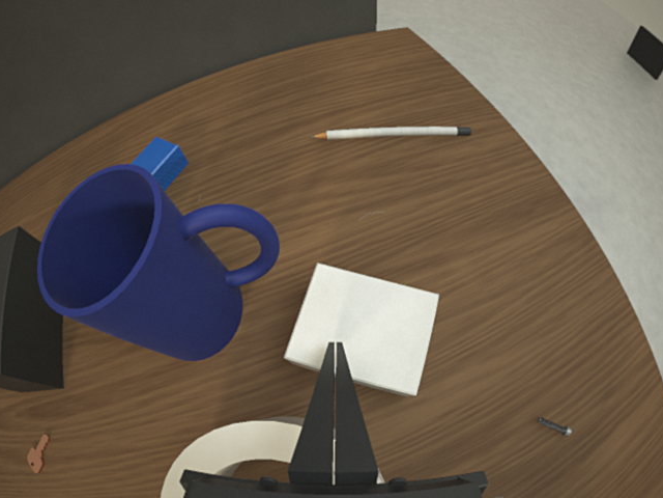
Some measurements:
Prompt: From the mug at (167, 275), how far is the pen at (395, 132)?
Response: Approximately 20.6 cm

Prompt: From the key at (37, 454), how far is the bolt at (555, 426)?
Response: Approximately 37.0 cm

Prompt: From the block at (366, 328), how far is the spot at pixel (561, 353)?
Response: Approximately 13.8 cm

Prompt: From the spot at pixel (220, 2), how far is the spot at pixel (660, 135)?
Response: Approximately 232.7 cm

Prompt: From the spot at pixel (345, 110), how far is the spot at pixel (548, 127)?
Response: Approximately 140.0 cm

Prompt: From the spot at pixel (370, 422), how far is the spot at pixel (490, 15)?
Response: Approximately 256.2 cm

